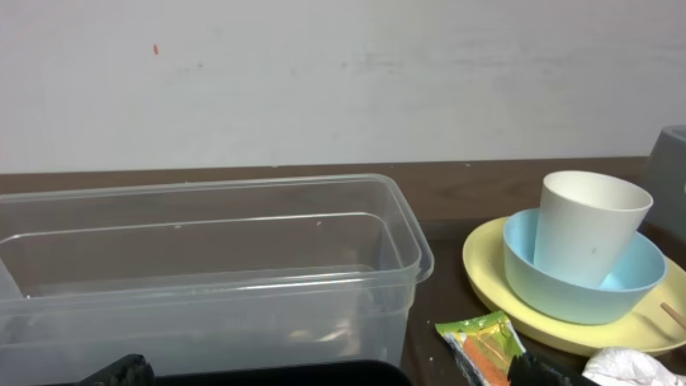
- If you scatter-plot the objects' pixel coordinates on matplotlib's default y-up axes without inverting them, which of the wrapper located at [486, 349] or the cup located at [592, 226] is plotted lower?
[a] the cup
[b] the wrapper
- [a] the cup
- Would moving the gripper rightward in the image take it from the wrapper located at [486, 349] toward the tissue located at [657, 382]?
[a] yes
[b] no
- [a] yes
- If a box is put right beside the wrapper located at [486, 349] on its left-hand side in the picture, is it horizontally closer to the cup located at [592, 226] than the wrapper located at [486, 349] is?
[a] no
[b] yes
- [a] no
- Which side of the frame, right or left, holds the tub located at [176, 272]?
[a] left
[b] right
- [a] left
